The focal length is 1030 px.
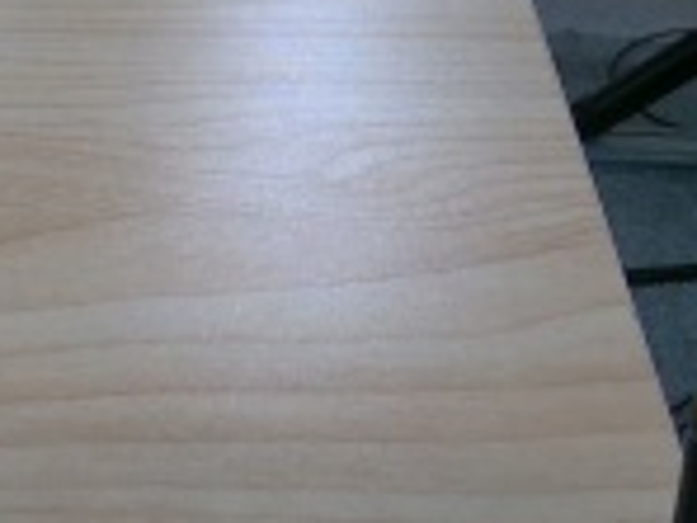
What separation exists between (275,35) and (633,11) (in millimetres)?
1758

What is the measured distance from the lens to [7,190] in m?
0.19

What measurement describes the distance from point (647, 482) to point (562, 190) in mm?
72

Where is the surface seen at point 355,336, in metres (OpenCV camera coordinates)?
(0.001, 0.013, 0.173)

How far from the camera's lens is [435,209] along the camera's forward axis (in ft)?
0.67

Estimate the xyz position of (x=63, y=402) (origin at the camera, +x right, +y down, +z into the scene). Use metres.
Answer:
(-0.044, 0.022, 0.153)

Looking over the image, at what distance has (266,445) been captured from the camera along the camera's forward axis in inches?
6.01

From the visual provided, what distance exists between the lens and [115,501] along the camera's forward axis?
0.14m

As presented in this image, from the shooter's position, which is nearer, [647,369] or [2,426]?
[2,426]

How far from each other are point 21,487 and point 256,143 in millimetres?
96

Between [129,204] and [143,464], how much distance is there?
0.06 m

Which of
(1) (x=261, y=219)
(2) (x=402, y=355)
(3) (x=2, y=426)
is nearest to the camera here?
(3) (x=2, y=426)

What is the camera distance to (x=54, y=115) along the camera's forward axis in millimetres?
212

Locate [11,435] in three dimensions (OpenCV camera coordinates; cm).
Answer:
(-5.1, 2.6, 14.7)

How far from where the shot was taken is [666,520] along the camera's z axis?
152 millimetres

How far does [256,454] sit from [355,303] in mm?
38

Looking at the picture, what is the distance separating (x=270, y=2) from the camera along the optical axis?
0.26 meters

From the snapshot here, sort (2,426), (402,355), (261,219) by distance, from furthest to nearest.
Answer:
1. (261,219)
2. (402,355)
3. (2,426)

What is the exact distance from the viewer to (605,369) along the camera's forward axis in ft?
0.57

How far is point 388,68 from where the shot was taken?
24.2 centimetres

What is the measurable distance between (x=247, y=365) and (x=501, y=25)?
0.434 feet

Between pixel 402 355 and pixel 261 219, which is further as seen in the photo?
pixel 261 219
